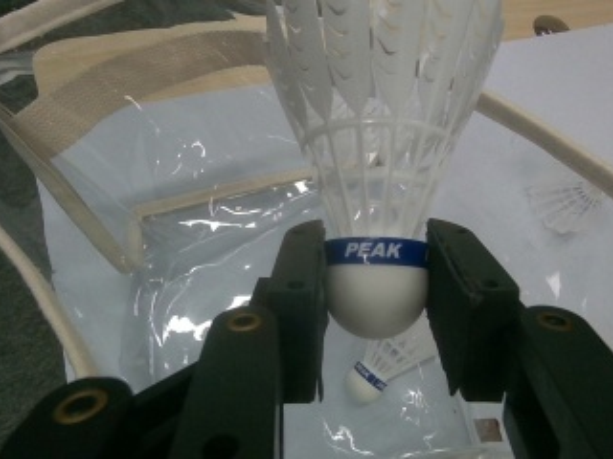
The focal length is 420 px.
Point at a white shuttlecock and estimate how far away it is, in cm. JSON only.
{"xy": [564, 199], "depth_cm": 38.8}
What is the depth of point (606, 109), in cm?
43.5
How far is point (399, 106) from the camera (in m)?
0.075
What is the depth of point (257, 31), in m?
0.216
